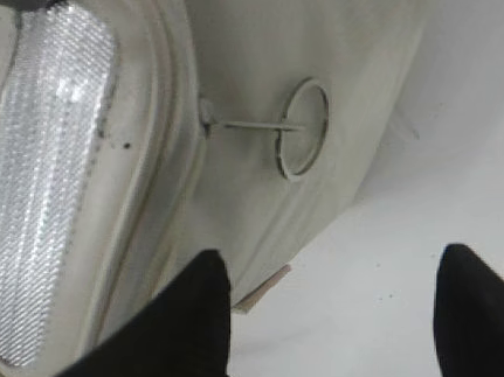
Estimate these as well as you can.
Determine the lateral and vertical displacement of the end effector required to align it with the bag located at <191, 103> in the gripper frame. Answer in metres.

left 0.028 metres, up 0.039 metres

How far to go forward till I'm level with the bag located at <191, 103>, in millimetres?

10 millimetres

